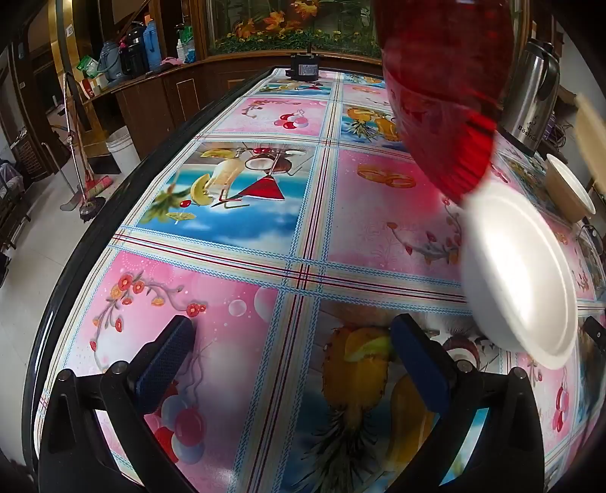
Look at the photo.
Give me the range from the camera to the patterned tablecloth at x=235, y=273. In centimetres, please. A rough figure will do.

Around 13 cm.

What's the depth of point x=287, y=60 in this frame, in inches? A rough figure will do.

Around 35 in.

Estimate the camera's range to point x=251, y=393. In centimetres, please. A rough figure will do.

Around 9 cm.

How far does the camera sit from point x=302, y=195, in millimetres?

Around 169 mm.

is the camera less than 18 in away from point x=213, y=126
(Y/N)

Y.

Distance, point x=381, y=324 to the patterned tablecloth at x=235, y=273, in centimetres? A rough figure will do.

Around 9 cm.

